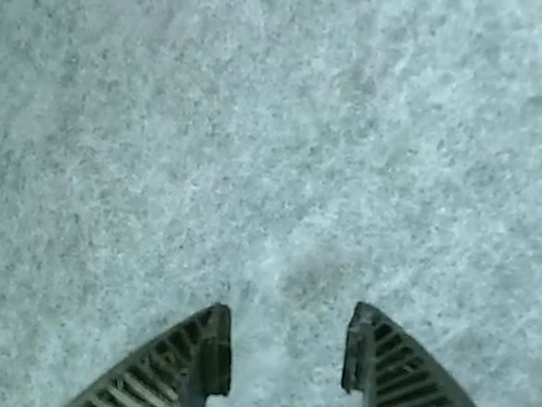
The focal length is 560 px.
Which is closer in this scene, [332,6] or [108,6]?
[332,6]

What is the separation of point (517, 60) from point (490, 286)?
5.5 cm

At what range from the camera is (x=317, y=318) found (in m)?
0.150

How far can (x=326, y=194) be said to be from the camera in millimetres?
154

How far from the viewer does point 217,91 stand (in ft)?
0.567

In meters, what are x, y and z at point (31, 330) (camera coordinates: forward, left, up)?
(0.190, 0.081, -0.043)

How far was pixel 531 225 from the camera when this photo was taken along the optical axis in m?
0.132

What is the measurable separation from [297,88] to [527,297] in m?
0.082

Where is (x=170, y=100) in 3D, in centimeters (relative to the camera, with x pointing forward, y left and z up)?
(18.0, 3.2, 3.3)

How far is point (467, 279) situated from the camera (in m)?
0.136

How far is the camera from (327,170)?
15.5cm

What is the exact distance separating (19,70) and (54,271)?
0.078 metres

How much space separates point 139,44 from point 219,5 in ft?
0.102

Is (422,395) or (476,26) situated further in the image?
(476,26)

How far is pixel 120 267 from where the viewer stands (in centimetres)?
17.8

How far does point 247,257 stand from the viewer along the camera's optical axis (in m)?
0.161

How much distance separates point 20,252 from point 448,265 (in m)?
0.145

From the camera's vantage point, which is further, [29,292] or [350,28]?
[29,292]

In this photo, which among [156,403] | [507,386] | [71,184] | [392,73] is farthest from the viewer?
[71,184]

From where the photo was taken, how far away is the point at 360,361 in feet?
0.368

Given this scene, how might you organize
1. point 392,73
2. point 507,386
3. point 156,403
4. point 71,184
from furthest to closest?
point 71,184 > point 392,73 > point 507,386 > point 156,403

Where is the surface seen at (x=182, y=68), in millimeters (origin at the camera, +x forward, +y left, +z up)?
(180, 28, 43)
